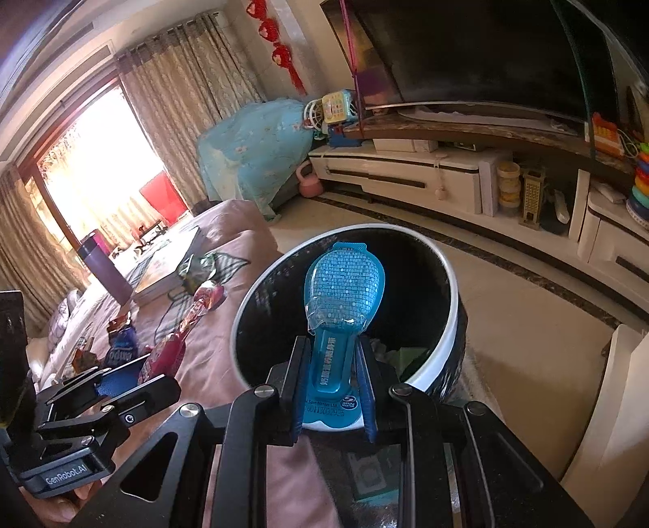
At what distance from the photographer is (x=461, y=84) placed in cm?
62.0

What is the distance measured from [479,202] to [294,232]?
0.919 metres

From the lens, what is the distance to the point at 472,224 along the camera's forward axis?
0.801 meters

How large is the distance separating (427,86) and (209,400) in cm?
117.3

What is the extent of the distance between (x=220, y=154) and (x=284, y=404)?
70.67 inches

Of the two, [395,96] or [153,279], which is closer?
[153,279]

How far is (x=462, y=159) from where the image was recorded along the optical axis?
0.686 meters

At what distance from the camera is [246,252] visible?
1.152 ft

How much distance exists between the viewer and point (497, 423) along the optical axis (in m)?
0.055

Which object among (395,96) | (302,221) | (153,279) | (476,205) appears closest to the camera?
(153,279)

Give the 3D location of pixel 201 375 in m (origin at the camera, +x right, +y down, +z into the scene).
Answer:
(-0.124, 0.094, 0.209)

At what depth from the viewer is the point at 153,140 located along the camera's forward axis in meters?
1.495

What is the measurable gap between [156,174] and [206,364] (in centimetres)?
322.1

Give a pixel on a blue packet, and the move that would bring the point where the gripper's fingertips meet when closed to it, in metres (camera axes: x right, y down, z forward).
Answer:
(343, 284), offset (0.006, -0.034, -0.004)

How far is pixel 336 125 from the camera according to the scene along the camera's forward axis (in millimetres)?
1173

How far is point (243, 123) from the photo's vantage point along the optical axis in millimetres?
1448

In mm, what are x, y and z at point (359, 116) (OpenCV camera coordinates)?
(139, -720, 936)

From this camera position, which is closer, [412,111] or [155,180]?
[412,111]
